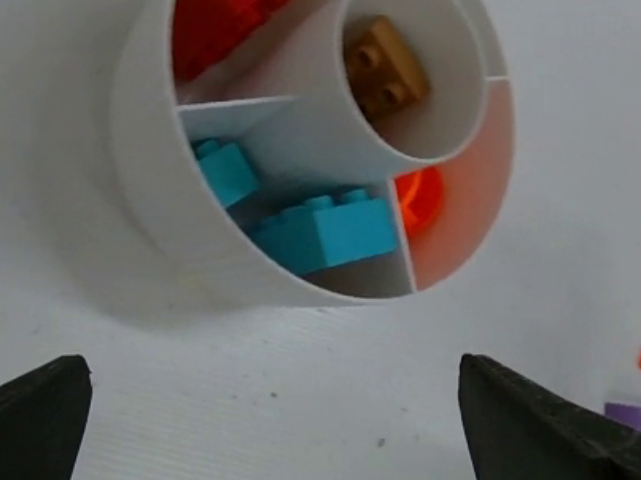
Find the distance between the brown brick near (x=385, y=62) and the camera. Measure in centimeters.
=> 22.9 centimeters
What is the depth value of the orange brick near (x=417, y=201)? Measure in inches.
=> 10.6 inches
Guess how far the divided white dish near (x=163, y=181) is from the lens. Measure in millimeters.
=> 202 millimeters
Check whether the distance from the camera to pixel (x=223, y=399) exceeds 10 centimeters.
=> yes
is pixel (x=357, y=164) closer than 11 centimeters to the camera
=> no
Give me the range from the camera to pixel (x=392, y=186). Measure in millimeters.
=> 220 millimeters
